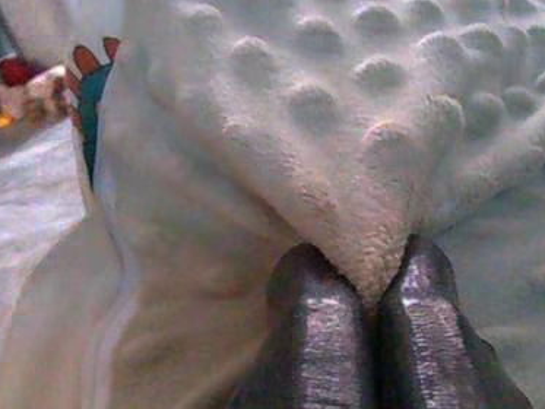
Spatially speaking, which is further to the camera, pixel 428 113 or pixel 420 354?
pixel 428 113

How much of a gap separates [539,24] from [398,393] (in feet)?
0.41

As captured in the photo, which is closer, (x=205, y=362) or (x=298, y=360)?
(x=298, y=360)

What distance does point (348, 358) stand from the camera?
6.3 cm

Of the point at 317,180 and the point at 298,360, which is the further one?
the point at 317,180

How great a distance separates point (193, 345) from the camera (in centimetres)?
10.4

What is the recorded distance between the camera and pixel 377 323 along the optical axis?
71mm

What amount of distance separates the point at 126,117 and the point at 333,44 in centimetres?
4.5

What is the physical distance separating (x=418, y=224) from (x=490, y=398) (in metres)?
0.04

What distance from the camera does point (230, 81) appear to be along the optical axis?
10.9cm

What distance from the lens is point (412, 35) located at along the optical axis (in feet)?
0.41

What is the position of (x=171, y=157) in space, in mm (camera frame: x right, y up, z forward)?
(-19, 9, 116)

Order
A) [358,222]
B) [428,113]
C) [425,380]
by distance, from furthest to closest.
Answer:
1. [428,113]
2. [358,222]
3. [425,380]

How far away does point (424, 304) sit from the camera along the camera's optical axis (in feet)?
0.23

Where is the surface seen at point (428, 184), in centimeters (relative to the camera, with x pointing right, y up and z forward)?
(2.6, 0.3, 9.9)

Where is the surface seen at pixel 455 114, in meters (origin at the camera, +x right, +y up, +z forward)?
(0.033, 0.016, 0.108)

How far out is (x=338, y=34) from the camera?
121 millimetres

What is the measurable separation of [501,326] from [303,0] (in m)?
0.08

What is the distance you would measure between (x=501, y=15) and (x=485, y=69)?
31 millimetres

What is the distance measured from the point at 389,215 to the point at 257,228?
0.082 feet

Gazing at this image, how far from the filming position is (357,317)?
0.07 meters

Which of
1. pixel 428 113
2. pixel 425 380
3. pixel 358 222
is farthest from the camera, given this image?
pixel 428 113

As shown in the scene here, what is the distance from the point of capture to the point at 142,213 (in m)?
0.12
